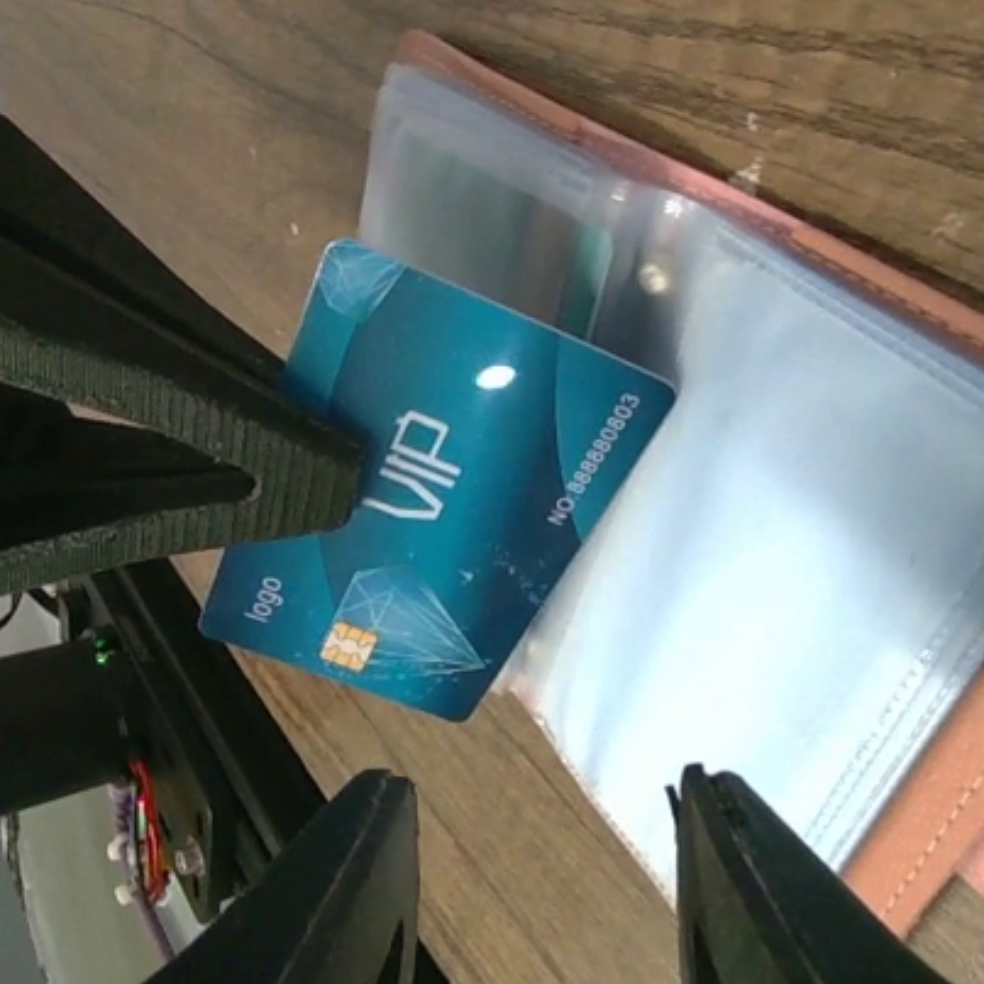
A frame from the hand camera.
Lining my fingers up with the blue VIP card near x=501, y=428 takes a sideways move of 7 mm to the left.
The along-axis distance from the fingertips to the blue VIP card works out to 60 mm.
